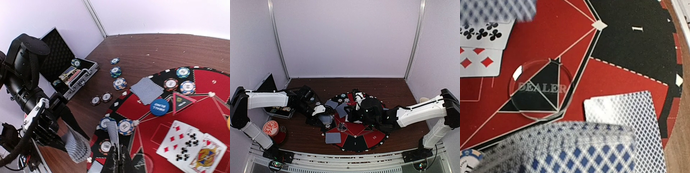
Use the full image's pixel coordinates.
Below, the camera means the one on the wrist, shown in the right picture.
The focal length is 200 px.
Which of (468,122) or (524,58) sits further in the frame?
(524,58)

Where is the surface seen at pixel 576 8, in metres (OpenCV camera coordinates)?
(0.002, -0.094, 0.227)

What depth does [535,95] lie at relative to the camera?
181 millimetres

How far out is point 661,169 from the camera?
160 millimetres

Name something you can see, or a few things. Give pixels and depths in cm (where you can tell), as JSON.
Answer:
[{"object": "clear DEALER disc", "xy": [540, 88]}, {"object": "face-up cards", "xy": [474, 45], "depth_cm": 20.0}]

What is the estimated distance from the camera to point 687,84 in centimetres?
20.1

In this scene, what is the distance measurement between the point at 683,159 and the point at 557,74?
0.502 feet

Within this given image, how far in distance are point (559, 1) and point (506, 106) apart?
0.141 meters

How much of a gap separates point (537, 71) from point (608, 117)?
80 mm

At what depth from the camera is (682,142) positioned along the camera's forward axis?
177mm

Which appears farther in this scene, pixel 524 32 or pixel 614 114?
pixel 524 32

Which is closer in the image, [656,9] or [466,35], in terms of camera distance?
[466,35]

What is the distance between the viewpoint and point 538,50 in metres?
0.204

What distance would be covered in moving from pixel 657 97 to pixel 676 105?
2.3 cm

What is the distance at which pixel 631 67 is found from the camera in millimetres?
201

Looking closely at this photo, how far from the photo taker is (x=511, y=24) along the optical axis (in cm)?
20.9

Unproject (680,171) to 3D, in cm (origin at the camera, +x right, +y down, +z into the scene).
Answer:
(10.6, 8.2, 16.6)

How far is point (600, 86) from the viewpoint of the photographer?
0.191 m
